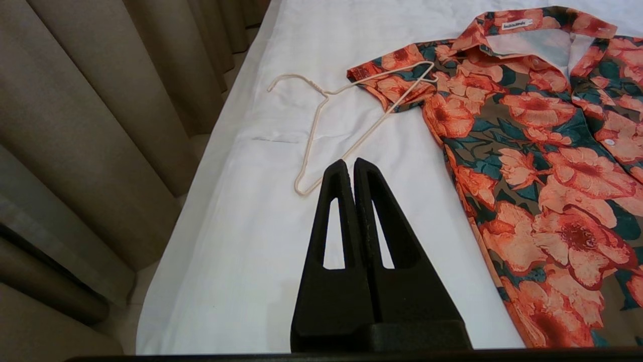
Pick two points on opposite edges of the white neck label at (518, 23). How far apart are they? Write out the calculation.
Real size ≈ 6.3 cm
Endpoints: (501, 26), (532, 21)
Apparent size = √((532 - 501)² + (26 - 21)²) = 31 px
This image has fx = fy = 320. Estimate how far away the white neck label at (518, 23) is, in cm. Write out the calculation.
Distance from the camera = focal length × real size / apparent size = 320 × 6.3 / 31 = 65.0 cm
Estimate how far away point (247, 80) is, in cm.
58.7
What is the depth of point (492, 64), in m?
0.601
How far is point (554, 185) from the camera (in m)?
0.404
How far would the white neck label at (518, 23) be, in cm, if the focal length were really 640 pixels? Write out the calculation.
Distance from the camera = focal length × real size / apparent size = 640 × 6.3 / 31 = 130.1 cm
